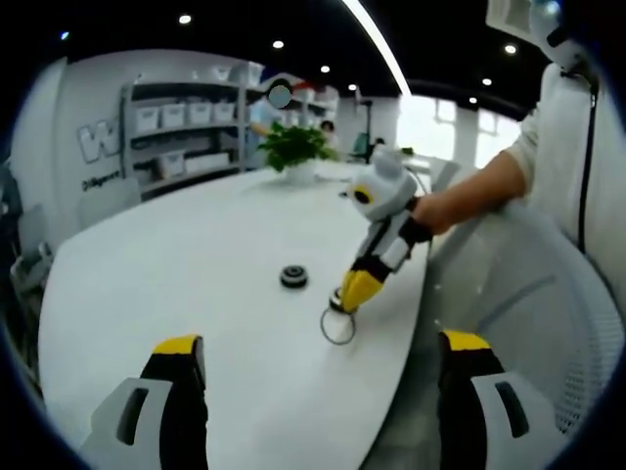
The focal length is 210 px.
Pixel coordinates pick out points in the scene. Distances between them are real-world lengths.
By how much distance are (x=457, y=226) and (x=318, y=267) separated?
0.938 ft

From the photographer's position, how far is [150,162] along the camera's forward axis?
1.783 metres

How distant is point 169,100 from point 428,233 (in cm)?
296.1

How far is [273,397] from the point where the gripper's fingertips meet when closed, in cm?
11.2

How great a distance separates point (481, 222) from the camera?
27.5 centimetres

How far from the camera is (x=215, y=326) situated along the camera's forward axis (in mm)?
230

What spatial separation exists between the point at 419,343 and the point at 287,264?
254 millimetres

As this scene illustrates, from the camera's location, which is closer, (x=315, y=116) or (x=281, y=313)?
(x=281, y=313)

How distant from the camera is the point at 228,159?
2.518 metres

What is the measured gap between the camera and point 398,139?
14.818ft

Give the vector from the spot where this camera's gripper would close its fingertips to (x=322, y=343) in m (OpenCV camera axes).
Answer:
(0.001, 0.061, 0.107)

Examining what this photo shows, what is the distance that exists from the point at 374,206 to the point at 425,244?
0.282m

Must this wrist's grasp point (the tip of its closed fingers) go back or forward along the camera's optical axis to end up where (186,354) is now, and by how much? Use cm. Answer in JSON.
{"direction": "back", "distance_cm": 4.4}

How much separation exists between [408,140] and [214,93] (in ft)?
14.361

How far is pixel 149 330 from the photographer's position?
7.78 inches

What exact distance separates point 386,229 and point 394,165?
0.276 feet

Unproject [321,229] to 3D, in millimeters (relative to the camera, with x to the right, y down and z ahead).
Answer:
(8, -26, 509)

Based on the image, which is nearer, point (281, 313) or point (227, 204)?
point (281, 313)

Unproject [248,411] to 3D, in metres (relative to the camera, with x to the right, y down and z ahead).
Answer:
(-0.065, 0.161, 0.138)

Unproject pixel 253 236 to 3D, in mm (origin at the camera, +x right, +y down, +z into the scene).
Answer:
(-148, -9, 465)

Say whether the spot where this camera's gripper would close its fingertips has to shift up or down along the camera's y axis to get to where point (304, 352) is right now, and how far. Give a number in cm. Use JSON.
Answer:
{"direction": "down", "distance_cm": 6.8}

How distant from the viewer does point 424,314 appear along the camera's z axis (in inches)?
11.18

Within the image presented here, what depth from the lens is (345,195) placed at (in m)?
0.805

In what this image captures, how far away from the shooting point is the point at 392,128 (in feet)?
14.734

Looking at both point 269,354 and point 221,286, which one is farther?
point 221,286

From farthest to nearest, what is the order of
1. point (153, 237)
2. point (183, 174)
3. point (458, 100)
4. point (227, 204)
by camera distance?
point (458, 100), point (183, 174), point (227, 204), point (153, 237)

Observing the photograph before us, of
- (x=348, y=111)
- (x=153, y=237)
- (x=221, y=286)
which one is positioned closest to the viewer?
(x=221, y=286)
